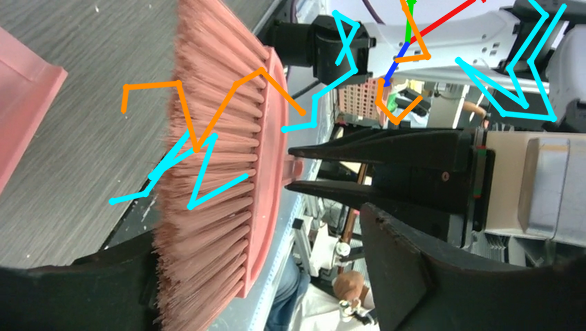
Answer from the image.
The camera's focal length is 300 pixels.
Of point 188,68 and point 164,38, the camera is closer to point 188,68.
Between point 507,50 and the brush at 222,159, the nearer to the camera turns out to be the brush at 222,159.
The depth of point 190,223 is 7.4 cm.
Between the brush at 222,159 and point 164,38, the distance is 23.0 cm.
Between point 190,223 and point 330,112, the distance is 96.7 cm.
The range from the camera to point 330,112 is 100.8 cm.
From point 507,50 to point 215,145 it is 46.3 cm.
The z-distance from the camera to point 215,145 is 8.0 cm.
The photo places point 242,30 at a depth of 8.7 cm.
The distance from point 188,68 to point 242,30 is 2.7 cm.
